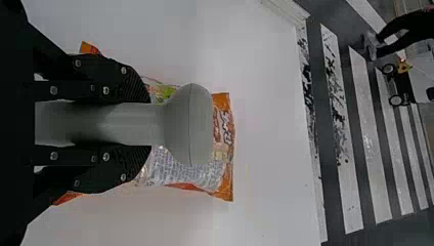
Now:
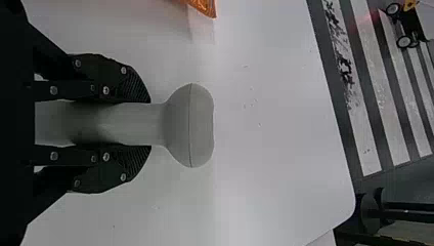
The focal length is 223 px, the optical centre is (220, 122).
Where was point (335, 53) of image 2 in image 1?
[331, 109]
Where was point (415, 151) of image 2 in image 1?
[397, 208]
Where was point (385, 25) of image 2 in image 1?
[380, 81]
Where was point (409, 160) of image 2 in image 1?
[391, 218]
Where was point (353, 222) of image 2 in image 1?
out of view
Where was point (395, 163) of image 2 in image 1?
[377, 221]
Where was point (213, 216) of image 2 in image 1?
out of view
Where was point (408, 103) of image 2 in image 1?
[395, 159]
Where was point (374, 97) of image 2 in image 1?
[363, 154]
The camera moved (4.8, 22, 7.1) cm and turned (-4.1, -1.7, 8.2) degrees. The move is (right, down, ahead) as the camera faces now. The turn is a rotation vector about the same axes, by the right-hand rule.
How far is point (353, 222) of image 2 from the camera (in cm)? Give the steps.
Match in image 1: out of view, so can't triangulate
Estimated depth ≈ 173.4 cm
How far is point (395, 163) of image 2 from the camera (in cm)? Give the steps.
Match in image 1: (377, 221)
Lens distortion: small
With the camera's turn undone = (377, 221) rotated by (4.1, 1.7, -8.2) degrees = (394, 181)
Disparity in y = 181 − 163 = 18 px
Pixels from centre = 181 − 122 = 59 px
Depth = (focal length × move down − pixels from centre × move ahead) ÷ disparity = (223 × 22 − 59 × 7.1) ÷ 18 = (4906 − 418.9) ÷ 18 = 4487.1 ÷ 18 = 249.3 cm
